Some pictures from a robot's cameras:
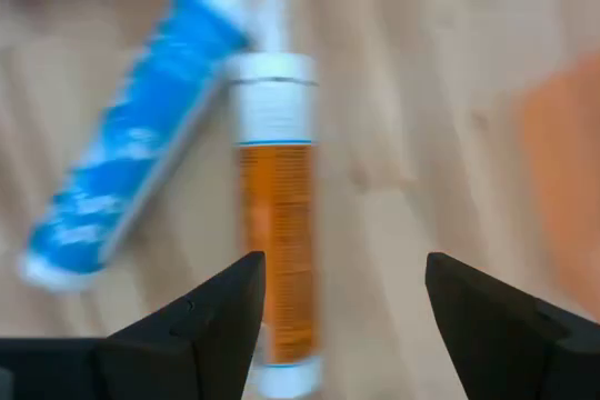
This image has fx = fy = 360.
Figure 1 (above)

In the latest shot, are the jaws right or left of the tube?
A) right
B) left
A) right
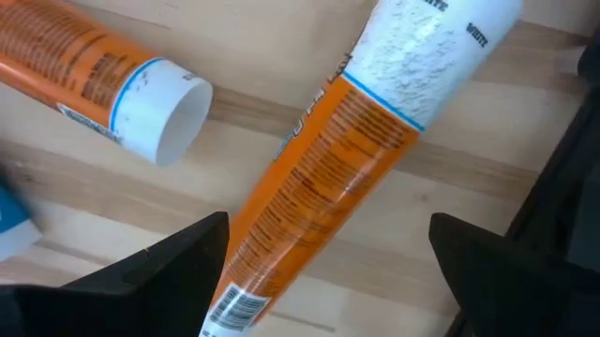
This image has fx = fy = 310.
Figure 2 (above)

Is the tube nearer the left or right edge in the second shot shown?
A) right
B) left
B) left
